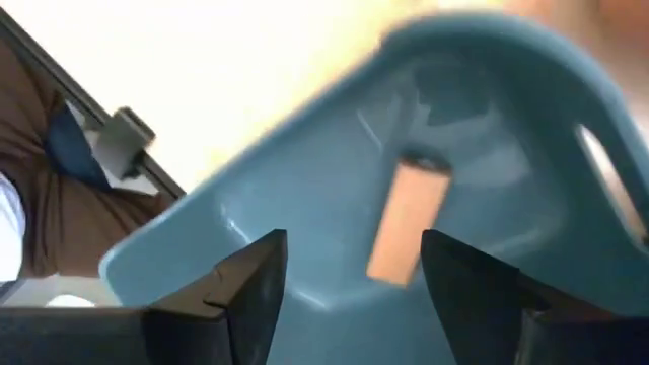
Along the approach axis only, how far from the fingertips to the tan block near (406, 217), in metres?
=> 0.053
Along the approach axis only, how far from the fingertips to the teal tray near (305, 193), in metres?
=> 0.083
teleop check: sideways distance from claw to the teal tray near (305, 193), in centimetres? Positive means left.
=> 2.3
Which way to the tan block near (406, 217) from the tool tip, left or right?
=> right
